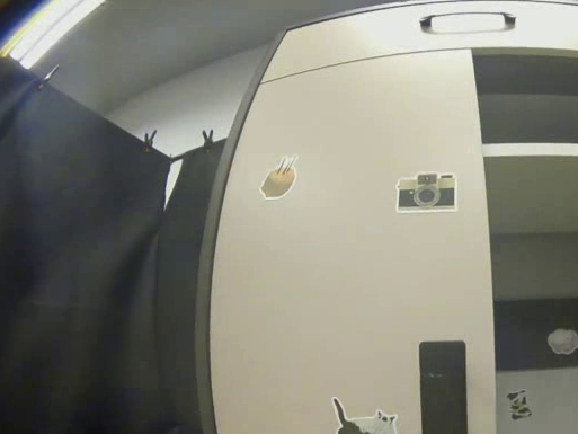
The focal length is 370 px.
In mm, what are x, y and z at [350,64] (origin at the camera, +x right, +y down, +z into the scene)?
(51, -203, 389)

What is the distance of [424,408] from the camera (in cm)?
18.1

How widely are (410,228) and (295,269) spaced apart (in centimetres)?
10.3

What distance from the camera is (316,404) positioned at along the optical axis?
0.826ft

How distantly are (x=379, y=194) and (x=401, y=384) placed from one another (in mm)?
174

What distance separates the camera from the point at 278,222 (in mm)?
331

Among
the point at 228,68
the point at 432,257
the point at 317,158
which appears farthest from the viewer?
the point at 228,68

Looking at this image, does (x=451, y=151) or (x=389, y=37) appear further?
(x=389, y=37)

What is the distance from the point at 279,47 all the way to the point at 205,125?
3.119 feet

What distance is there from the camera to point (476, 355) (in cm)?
20.5

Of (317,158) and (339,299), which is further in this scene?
(317,158)

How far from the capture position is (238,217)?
0.36m

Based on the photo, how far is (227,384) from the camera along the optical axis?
11.74 inches

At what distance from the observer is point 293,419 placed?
256 millimetres

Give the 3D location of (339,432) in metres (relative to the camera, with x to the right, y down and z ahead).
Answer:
(0.025, 0.187, 0.234)

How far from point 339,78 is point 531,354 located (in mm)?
516

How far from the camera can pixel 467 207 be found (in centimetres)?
25.3
